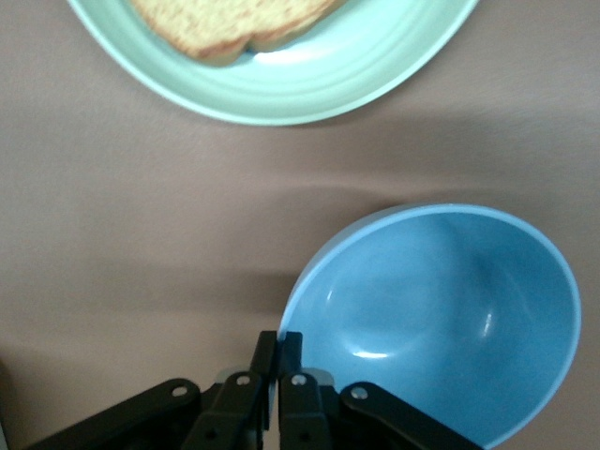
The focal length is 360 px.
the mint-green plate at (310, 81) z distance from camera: 179 millimeters
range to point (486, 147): 193 millimeters
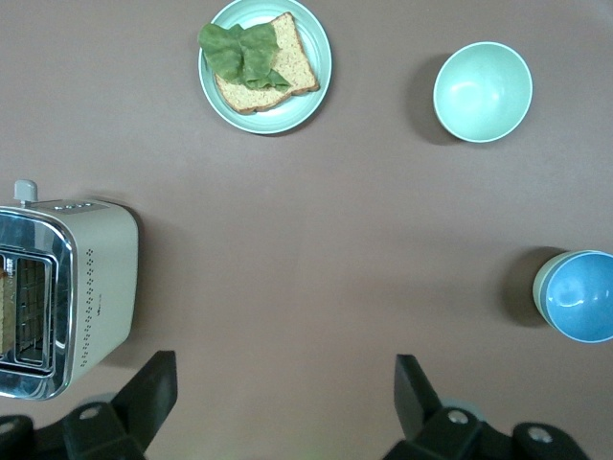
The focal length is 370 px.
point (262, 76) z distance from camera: 543 millimeters
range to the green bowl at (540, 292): 552 millimeters
